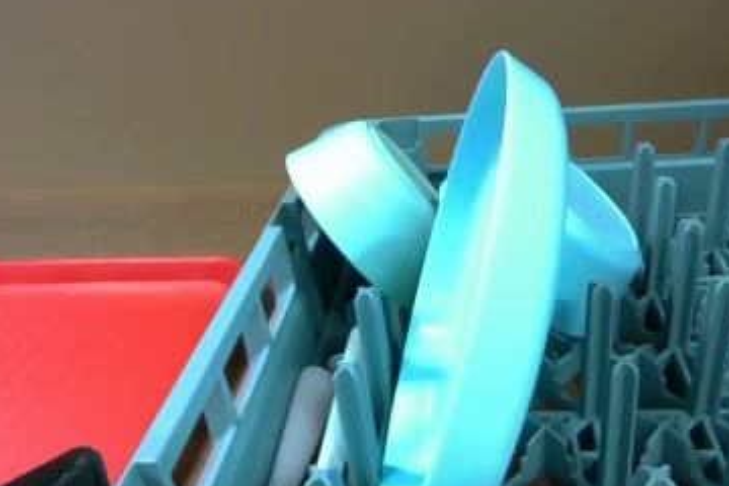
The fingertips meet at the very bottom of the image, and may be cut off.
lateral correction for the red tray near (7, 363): Left.
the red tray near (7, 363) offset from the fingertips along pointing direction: 278 mm.
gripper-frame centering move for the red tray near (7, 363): Left 273 mm and down 177 mm.
